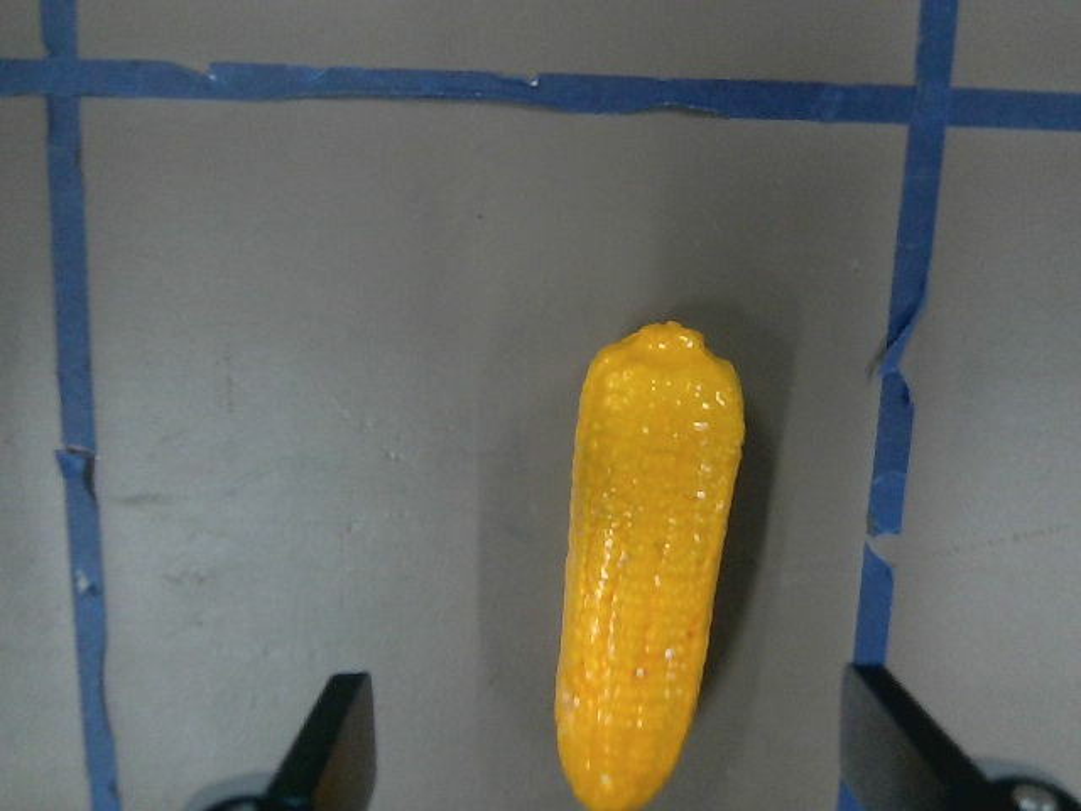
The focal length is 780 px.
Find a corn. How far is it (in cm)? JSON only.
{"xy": [659, 440], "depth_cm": 18.5}
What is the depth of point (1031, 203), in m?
0.210
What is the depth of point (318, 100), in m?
0.210
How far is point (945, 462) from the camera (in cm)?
22.3
